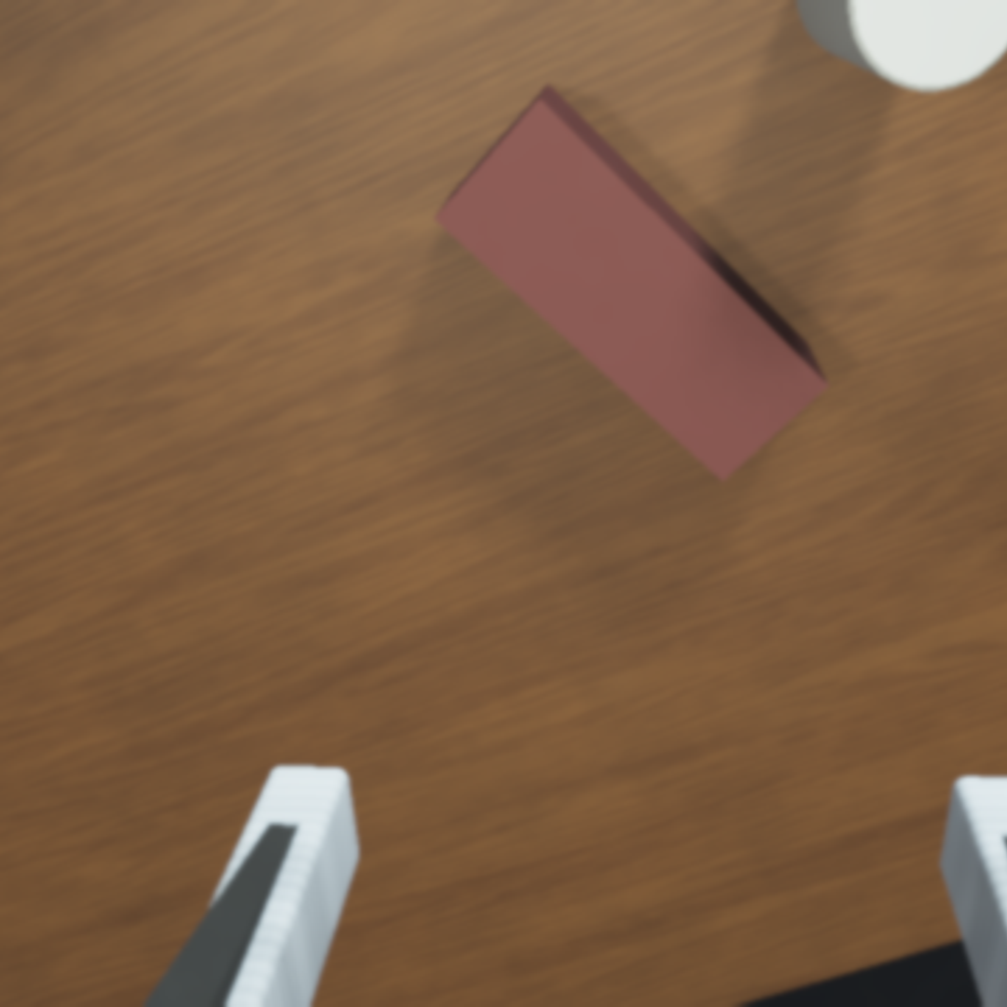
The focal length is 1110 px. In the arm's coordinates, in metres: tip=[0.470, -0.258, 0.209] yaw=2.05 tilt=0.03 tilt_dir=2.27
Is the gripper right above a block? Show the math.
Block: pixel (633, 283)
Going straight down, the gripper lands at: (630, 296)
Error right in the image: about 0.001 m
Error up in the image: about 0.004 m
Image right, in the arm's axes = (cos(yaw), sin(yaw)) = (cos(2.05), sin(2.05)) = (-0.461, 0.887)
Image up, in the arm's axes = (-sin(yaw), cos(yaw)) = (-0.887, -0.461)
Move = error right * image right + error up * image up = 0.001 * (-0.461, 0.887) + 0.004 * (-0.887, -0.461) = (-0.004, -0.001) m
New position = tip + move = (0.470, -0.258) + (-0.004, -0.001) = (0.466, -0.259) m
Distance to move = sqrt((-0.004)^2 + (-0.001)^2) = 0.004 m
Lined up (within 0.02 m)? 0.004 < 0.02, so yes
